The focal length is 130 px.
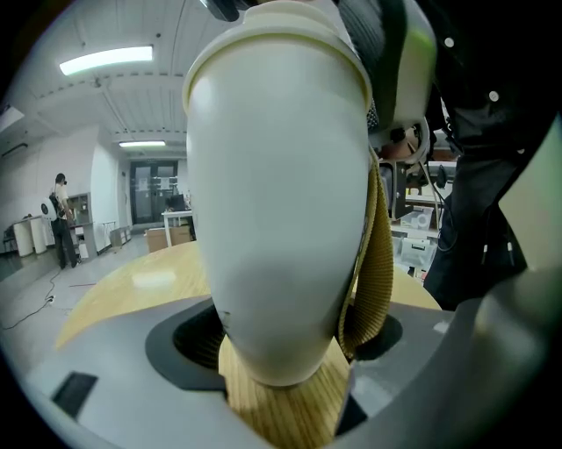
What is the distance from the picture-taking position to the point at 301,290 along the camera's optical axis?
0.152 ft

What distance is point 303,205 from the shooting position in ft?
0.134

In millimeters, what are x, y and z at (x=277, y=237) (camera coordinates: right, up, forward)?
(-1, -4, 42)

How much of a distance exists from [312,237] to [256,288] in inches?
1.08

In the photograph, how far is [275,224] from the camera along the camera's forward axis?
0.042 meters

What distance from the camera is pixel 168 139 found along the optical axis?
257.4 centimetres

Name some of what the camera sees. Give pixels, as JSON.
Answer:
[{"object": "tan woven strap", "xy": [373, 255]}]

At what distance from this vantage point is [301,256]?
0.044 m

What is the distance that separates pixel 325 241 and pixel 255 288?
3.1 centimetres

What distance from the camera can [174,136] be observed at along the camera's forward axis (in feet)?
8.651

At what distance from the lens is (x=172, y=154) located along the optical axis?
346.1 centimetres

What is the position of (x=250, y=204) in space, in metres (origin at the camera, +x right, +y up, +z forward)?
(-0.009, 0.007, 0.041)

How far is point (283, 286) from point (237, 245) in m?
0.022

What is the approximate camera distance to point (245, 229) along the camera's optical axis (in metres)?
0.042

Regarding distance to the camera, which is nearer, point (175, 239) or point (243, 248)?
point (243, 248)
